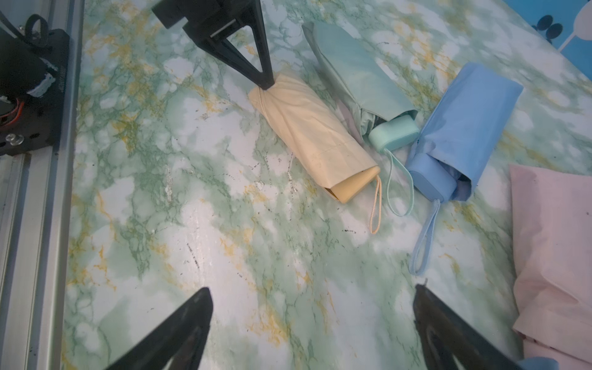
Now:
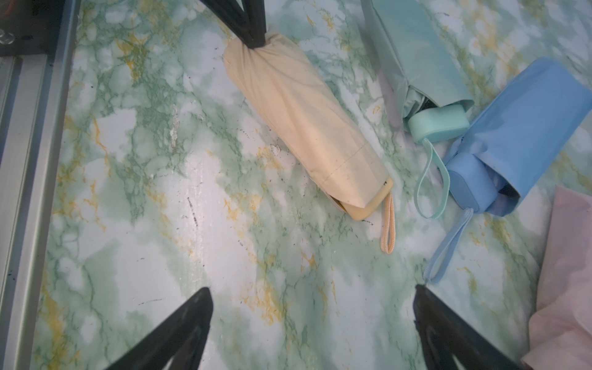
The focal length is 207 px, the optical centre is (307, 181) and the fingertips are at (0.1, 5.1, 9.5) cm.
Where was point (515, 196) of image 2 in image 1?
[470, 181]
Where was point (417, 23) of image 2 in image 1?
[358, 57]
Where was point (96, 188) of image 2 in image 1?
[104, 252]
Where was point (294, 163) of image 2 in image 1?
[277, 193]
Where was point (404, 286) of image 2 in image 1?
[393, 283]
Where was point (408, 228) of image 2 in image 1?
[388, 229]
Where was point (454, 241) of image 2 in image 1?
[429, 231]
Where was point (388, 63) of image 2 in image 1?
[342, 94]
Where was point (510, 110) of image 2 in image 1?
[450, 110]
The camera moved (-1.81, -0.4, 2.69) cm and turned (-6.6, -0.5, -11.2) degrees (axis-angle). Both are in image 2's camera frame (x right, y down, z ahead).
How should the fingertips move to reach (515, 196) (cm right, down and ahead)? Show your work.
In image 1: (470, 181)
Lens distortion: small
Corrected for the turn = (470, 181) rotated by (6.6, 0.5, 11.2) degrees = (472, 189)
Parallax in x = 472 - 515 = -43 px
Pixels from centre = 472 - 307 = 165 px
Depth = (focal length * move right - pixels from centre * move ahead) / parallax = (207 * (-1.81) - 165 * 2.69) / (-43) = (-374.67 - 443.85) / (-43) = -818.52 / (-43) = 19.0 cm
Right of the camera = (x - centre x) * depth / focal length = (515 - 307) * 19.0 / 207 = 19.1 cm
Down from the camera = (y - centre y) * depth / focal length = (196 - 181) * 19.0 / 207 = 1.4 cm
Offset = (right, down, depth) - fingertips = (19.1, 1.4, 19.0) - (0.1, 5.1, 9.5) = (19.0, -3.7, 9.5) cm
Is that point where the fingertips would close? no
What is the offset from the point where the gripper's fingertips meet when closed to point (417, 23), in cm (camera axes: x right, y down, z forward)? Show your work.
In image 1: (358, 57)
Lens distortion: small, but non-square pixels can throw off triangulation
Estimated depth ≈ 20.6 cm
Right of the camera ≈ 11.0 cm
Down from the camera ≈ -14.6 cm
Offset = (right, down, depth) - fingertips = (11.0, -14.6, 20.6) - (0.1, 5.1, 9.5) = (10.9, -19.7, 11.1) cm
Is that point where the fingertips would close? no
